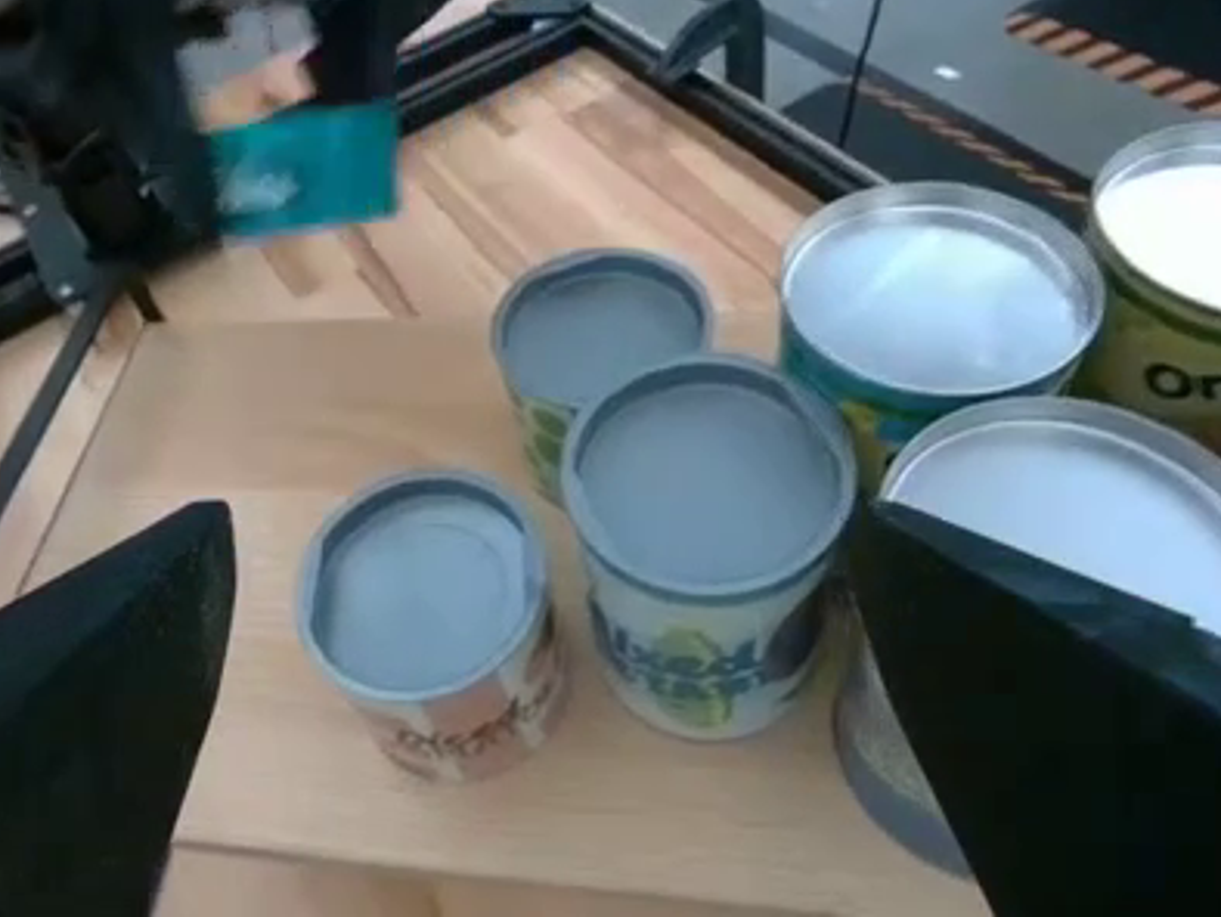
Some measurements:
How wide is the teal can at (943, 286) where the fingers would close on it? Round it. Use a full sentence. The width of the teal can at (943, 286) is 0.07 m.
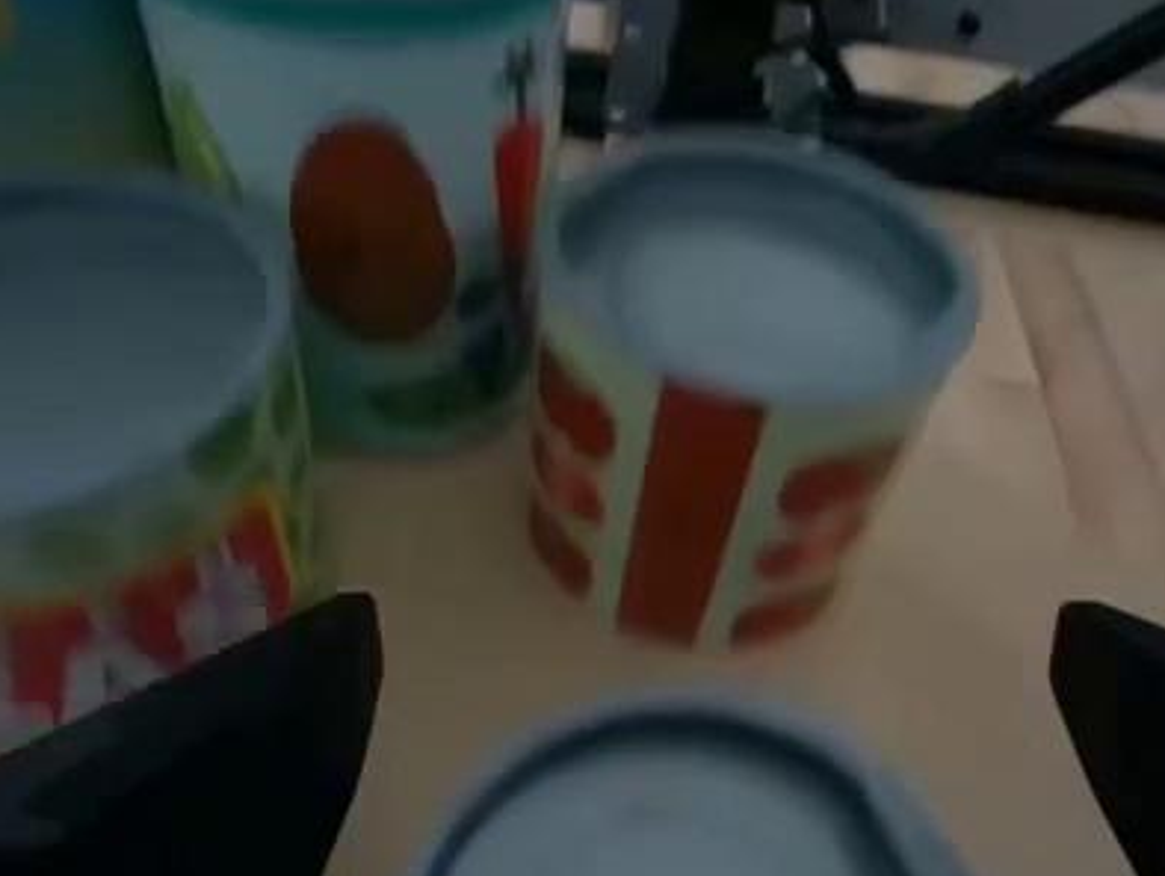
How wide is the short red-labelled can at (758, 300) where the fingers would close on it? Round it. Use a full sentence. The width of the short red-labelled can at (758, 300) is 0.05 m.
